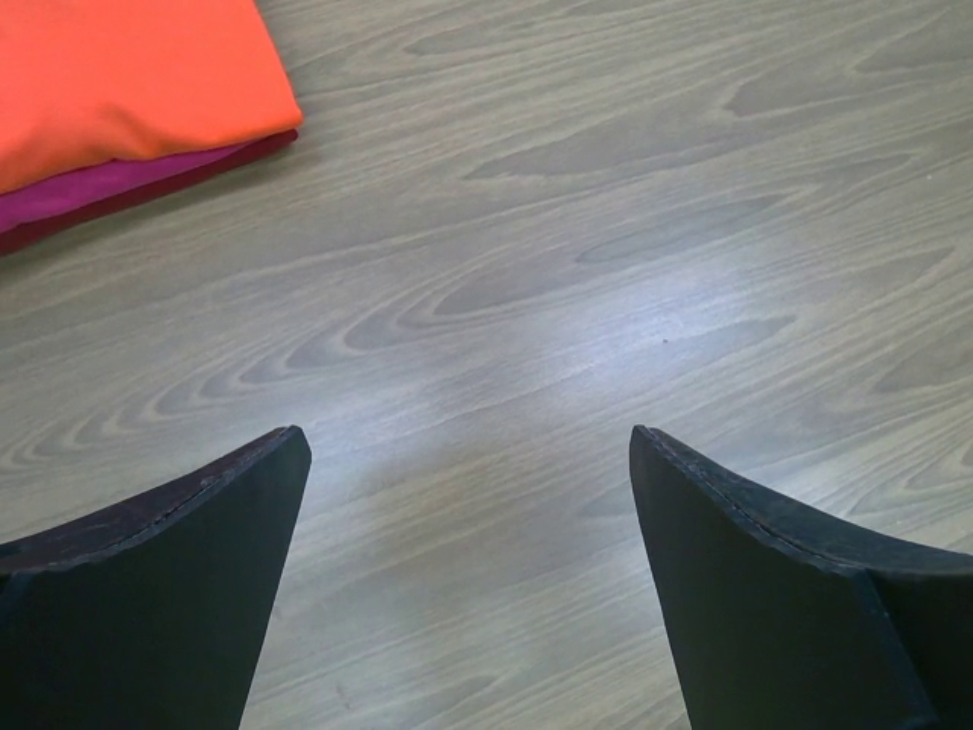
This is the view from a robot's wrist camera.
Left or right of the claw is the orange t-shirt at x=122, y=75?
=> Left
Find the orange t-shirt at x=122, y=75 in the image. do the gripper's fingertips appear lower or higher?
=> Lower
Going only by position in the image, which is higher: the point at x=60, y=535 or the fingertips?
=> The fingertips
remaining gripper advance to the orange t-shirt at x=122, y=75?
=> About 20.8 centimeters
